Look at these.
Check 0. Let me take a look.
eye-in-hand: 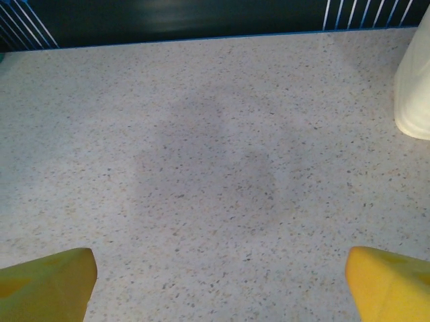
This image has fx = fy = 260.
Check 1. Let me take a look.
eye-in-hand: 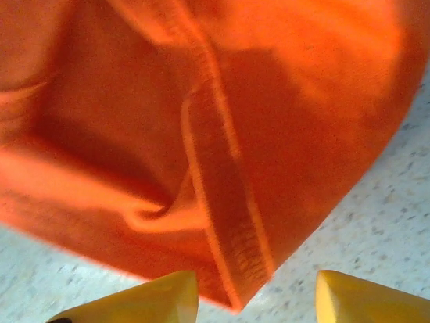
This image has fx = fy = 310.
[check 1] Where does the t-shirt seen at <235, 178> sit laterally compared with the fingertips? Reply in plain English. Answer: For the t-shirt seen at <235, 178>: 7 millimetres to the left.
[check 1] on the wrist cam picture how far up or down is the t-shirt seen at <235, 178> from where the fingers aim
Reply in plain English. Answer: Nudge it 22 millimetres up.
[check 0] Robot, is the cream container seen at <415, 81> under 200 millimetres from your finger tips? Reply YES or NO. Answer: NO
